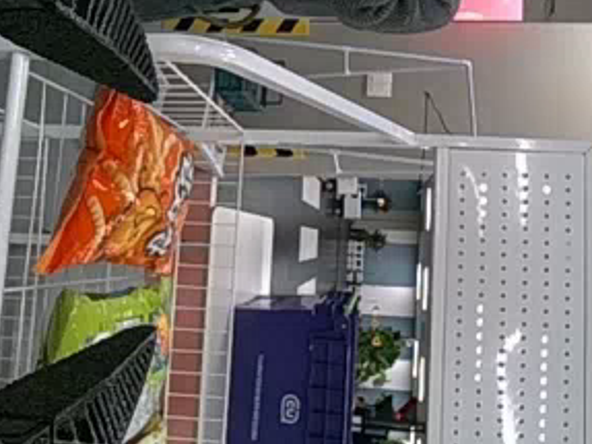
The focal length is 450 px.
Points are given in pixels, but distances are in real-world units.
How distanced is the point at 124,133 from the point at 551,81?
2231 millimetres

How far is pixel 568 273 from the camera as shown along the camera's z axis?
1.627 ft

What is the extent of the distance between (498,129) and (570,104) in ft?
1.173

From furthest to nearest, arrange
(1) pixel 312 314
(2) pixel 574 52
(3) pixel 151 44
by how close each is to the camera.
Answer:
(2) pixel 574 52
(1) pixel 312 314
(3) pixel 151 44

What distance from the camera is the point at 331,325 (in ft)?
3.786

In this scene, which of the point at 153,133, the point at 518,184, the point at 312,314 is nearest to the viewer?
the point at 153,133

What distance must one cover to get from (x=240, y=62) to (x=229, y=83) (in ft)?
5.598

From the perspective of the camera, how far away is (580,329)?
0.493m

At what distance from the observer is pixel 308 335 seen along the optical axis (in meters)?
1.171

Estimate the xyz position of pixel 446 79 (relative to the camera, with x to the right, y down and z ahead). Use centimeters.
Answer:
(73.5, -69.4, 210.6)

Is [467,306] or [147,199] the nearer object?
[147,199]

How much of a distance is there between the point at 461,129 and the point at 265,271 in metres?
1.241

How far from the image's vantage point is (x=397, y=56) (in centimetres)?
213.7

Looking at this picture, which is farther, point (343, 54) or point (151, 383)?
point (343, 54)

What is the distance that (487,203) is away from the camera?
0.518m

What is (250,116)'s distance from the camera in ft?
7.513

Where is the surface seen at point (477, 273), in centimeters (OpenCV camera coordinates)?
(21.6, 6.1, 51.5)

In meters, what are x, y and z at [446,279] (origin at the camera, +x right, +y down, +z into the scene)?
(0.180, 0.069, 0.521)

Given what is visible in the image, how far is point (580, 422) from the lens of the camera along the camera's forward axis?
0.492 m

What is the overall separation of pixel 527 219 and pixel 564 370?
0.592ft

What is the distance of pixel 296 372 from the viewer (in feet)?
3.861

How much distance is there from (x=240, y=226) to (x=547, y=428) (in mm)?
949
